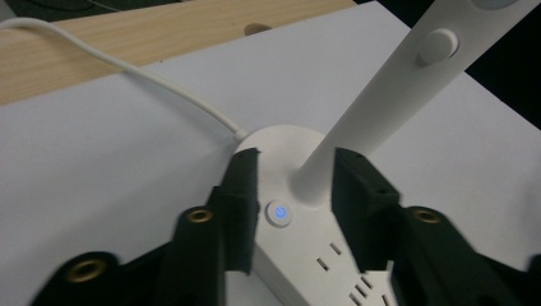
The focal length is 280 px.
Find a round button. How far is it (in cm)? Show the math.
Pixel: (278, 213)
Endpoints: (268, 204), (288, 224)
Span in pixels = √((288 - 268)² + (224 - 204)²) = 28 px
Real span ≈ 1.6 cm
Distance from the camera = focal length × real span / span in pixels = 280 × 1.6 / 28 = 16.0 cm
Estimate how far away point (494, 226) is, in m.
0.26
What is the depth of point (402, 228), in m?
0.07
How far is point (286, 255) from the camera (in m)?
0.15
